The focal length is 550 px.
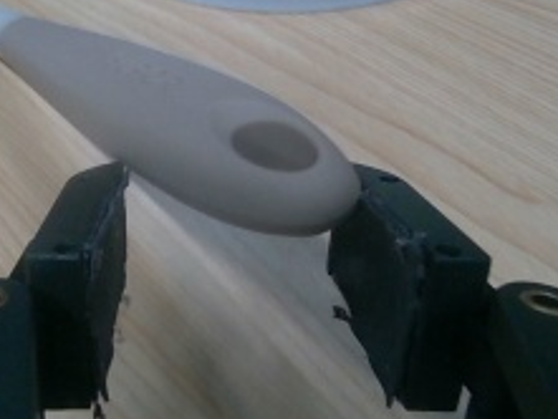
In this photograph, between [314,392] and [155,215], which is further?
[155,215]

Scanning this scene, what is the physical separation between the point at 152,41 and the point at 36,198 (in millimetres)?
74

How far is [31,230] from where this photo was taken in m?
0.144

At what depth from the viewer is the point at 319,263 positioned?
0.148 m

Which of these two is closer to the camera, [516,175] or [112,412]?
[112,412]

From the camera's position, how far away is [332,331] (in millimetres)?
138

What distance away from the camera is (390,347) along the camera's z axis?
8.6 cm

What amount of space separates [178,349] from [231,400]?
0.055 ft

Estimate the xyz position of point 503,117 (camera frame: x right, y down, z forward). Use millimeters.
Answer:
(67, -29, 182)

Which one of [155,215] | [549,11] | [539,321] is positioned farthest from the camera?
[549,11]

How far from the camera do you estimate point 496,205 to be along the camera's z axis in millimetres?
163

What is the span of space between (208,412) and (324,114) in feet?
0.316

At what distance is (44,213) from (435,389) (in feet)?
0.365

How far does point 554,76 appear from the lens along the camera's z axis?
194 millimetres

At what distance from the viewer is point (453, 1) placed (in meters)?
0.212

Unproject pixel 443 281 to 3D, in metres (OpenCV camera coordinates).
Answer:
(0.021, 0.009, 0.078)

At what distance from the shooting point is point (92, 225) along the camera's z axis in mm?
79
